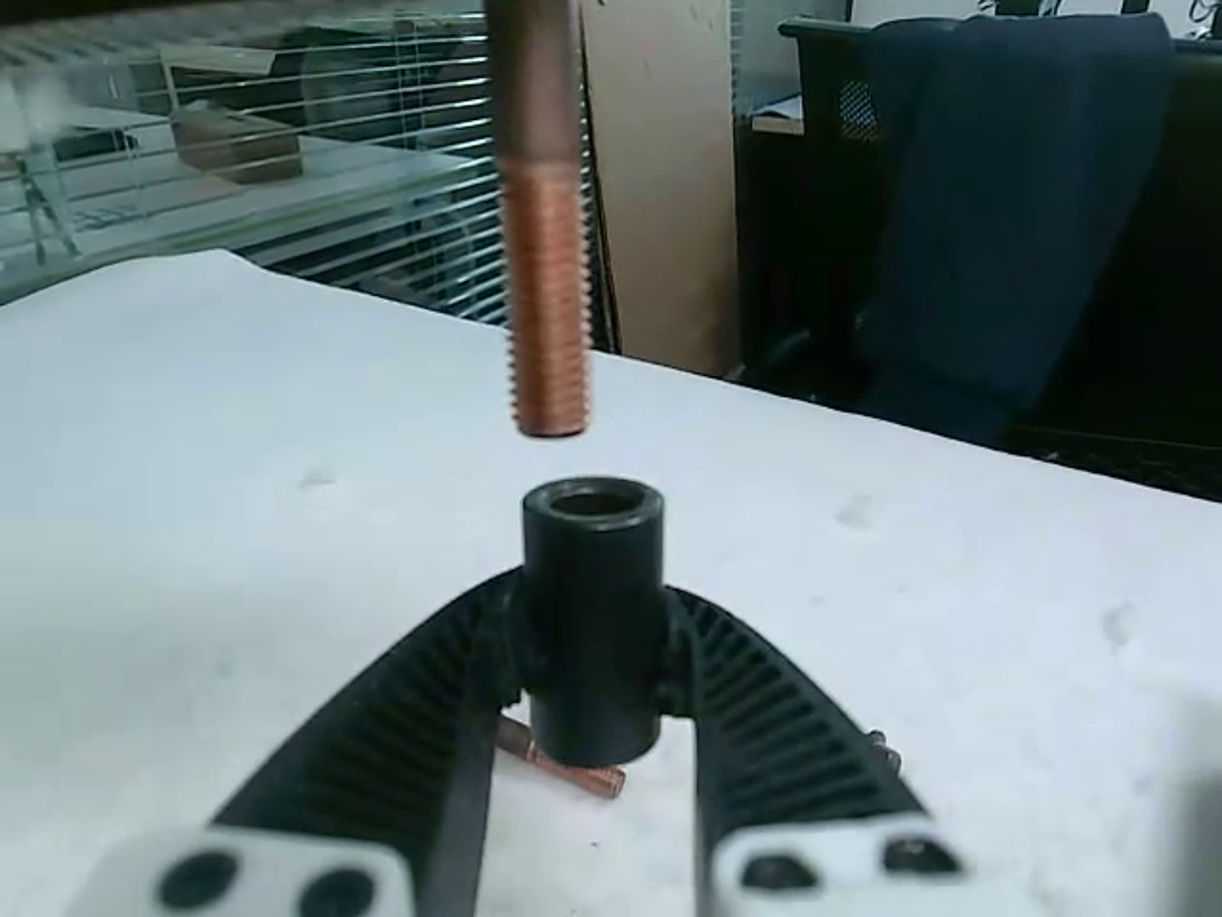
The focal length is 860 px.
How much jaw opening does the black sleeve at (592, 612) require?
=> About 20 mm.
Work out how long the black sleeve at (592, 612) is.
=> About 42 mm.
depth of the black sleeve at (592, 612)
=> About 118 mm.
